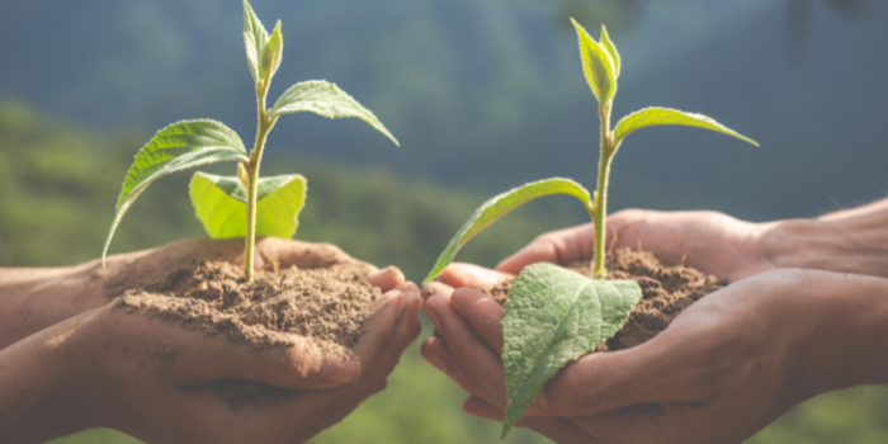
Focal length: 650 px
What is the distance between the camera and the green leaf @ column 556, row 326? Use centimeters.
Around 28.6cm.
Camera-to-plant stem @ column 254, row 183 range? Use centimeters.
Roughly 34.2cm.
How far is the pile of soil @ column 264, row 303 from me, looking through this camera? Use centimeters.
31.7cm.
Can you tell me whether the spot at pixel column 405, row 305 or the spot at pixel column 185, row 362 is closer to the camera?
The spot at pixel column 185, row 362 is closest.
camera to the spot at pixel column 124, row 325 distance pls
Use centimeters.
Approximately 29.6cm.
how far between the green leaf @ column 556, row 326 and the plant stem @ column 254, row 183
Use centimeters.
It's about 17.3cm.
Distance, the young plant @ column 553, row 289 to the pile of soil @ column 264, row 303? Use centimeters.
Roughly 14.0cm in a straight line.
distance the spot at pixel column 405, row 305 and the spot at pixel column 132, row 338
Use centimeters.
About 12.7cm apart.
